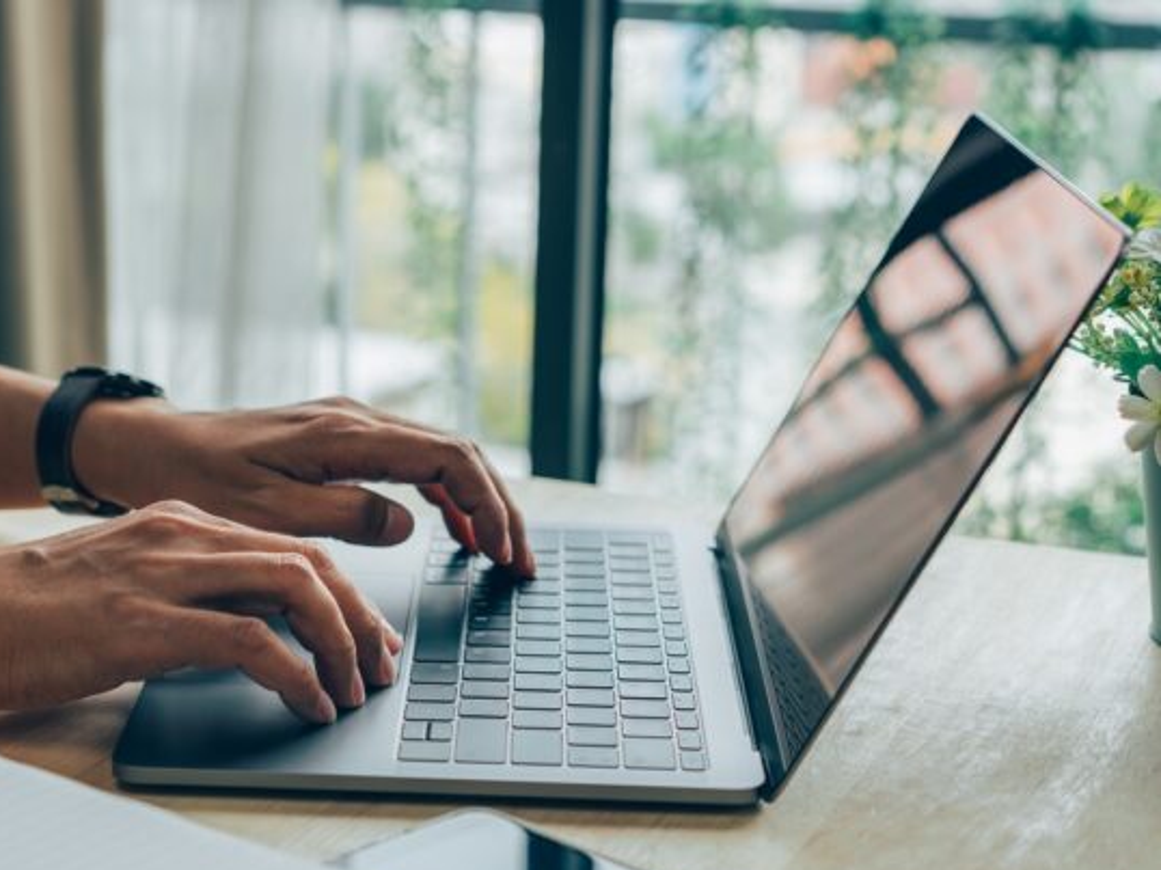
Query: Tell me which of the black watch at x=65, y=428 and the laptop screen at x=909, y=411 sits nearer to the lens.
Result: the laptop screen
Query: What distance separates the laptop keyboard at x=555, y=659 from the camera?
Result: 96.7 centimetres
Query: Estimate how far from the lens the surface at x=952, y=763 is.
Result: 91.6 centimetres
